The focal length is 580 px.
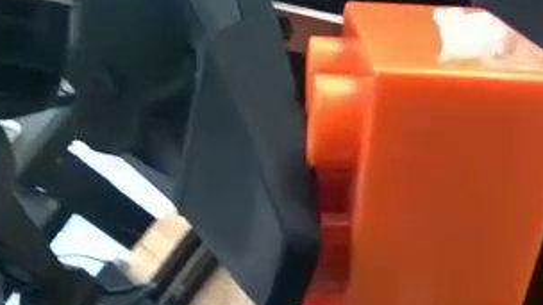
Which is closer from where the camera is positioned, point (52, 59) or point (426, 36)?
point (426, 36)

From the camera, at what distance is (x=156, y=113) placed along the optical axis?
0.114 meters

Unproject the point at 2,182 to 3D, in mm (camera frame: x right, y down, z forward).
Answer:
(-219, 26, 484)

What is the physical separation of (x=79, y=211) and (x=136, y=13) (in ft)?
3.196

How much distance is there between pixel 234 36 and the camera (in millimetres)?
80

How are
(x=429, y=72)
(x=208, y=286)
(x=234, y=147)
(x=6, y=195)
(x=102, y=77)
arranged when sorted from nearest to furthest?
(x=429, y=72)
(x=234, y=147)
(x=102, y=77)
(x=6, y=195)
(x=208, y=286)

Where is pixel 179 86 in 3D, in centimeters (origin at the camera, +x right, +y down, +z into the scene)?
(-1.7, -1.2, 11.4)

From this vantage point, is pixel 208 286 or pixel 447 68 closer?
pixel 447 68

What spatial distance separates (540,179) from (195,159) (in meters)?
0.047

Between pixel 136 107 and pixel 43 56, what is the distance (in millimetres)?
31

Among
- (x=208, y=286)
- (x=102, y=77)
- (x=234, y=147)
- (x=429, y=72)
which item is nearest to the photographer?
(x=429, y=72)

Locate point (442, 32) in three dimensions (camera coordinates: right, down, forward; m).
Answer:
(0.019, -0.013, 0.064)

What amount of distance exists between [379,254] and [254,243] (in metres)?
0.015

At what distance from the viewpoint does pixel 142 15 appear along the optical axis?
114 mm

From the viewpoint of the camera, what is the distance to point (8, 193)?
1.621 feet

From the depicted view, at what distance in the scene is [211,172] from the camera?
0.079 m

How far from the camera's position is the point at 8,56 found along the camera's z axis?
0.437 ft

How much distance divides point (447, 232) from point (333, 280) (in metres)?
0.014

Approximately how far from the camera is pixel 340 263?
62 mm

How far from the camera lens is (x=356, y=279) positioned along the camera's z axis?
59 mm

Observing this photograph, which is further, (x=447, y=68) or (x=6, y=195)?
(x=6, y=195)

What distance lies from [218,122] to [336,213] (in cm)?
2.2

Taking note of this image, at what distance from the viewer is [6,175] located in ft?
1.595
